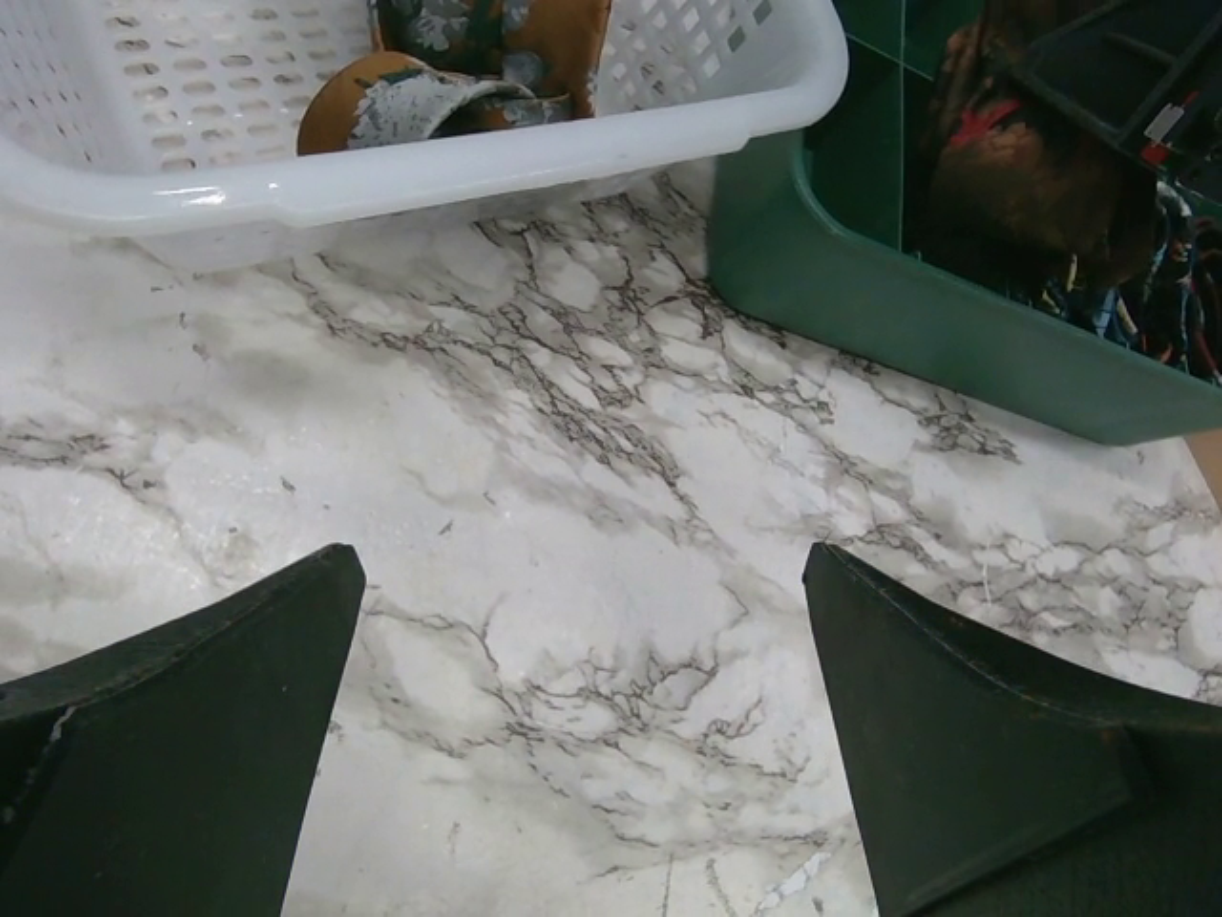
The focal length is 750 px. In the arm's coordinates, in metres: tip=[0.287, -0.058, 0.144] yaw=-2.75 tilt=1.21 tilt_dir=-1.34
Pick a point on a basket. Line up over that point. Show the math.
Basket: pixel (149, 113)
Going straight down, the gripper lands at: (453, 623)
Gap right in the picture ≈ -0.121 m
Gap up in the picture ≈ 0.170 m
Picture right, in the arm's axes = (cos(yaw), sin(yaw)) = (cos(-2.75), sin(-2.75)) = (-0.924, -0.382)
Picture up, in the arm's axes = (-sin(yaw), cos(yaw)) = (0.382, -0.924)
Move = gap right × picture right + gap up × picture up = -0.121 × (-0.924, -0.382) + 0.170 × (0.382, -0.924) = (0.177, -0.111) m
New position = tip + move = (0.287, -0.058) + (0.177, -0.111) = (0.464, -0.169) m
Distance to move = √(0.177² + (-0.111)²) = 0.209 m
Lined up before moving (within 0.02 m)? 0.209 ≥ 0.02, so no
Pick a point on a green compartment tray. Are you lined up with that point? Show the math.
Green compartment tray: pixel (808, 258)
Going straight down, the gripper lands at: (453, 623)
Gap right in the picture ≈ 0.113 m
Gap up in the picture ≈ 0.135 m
Picture right, in the arm's axes = (cos(yaw), sin(yaw)) = (cos(-2.75), sin(-2.75)) = (-0.924, -0.382)
Picture up, in the arm's axes = (-sin(yaw), cos(yaw)) = (0.382, -0.924)
Move = gap right × picture right + gap up × picture up = 0.113 × (-0.924, -0.382) + 0.135 × (0.382, -0.924) = (-0.053, -0.168) m
New position = tip + move = (0.287, -0.058) + (-0.053, -0.168) = (0.234, -0.226) m
Distance to move = √((-0.053)² + (-0.168)²) = 0.176 m
Lined up (within 0.02 m)? 0.176 ≥ 0.02, so no
